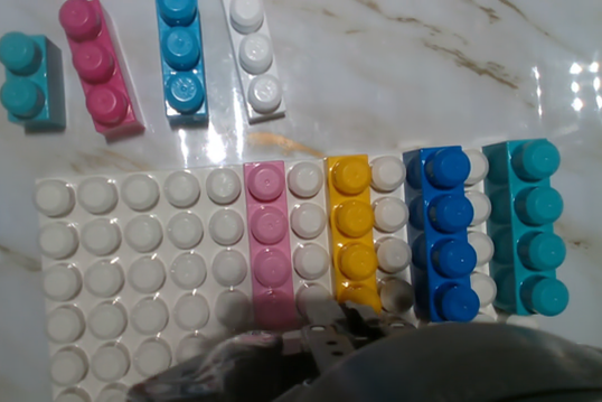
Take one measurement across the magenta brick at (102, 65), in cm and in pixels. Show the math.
Real size ≈ 3.3 cm
Edges: (78, 74), (120, 60)
Apparent size = √((120 - 78)² + (74 - 60)²) = 44 px
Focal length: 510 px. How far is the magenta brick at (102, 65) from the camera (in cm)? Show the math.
Depth = focal length · real size / apparent size = 510 · 3.3 / 44 = 38.2 cm
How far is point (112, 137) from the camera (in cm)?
41.6
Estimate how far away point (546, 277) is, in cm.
36.7
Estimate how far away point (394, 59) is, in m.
0.43
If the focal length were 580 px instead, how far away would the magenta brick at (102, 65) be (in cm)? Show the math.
Depth = focal length · real size / apparent size = 580 · 3.3 / 44 = 43.5 cm
